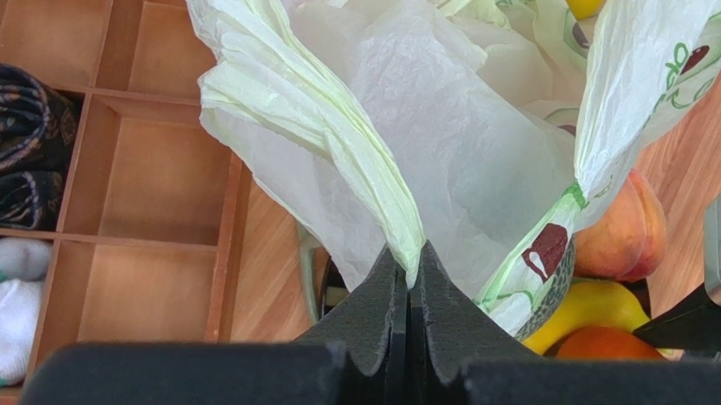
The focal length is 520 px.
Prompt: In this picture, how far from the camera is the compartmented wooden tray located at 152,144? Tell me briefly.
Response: Close to 35.1 centimetres.

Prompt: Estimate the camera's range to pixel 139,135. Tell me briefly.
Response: Its depth is about 35.1 centimetres.

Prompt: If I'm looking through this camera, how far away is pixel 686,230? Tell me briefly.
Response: It's 37.7 centimetres away.

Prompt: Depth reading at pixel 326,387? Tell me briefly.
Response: Roughly 3.5 centimetres from the viewpoint.

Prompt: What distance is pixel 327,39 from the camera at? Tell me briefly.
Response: 23.5 centimetres or so.

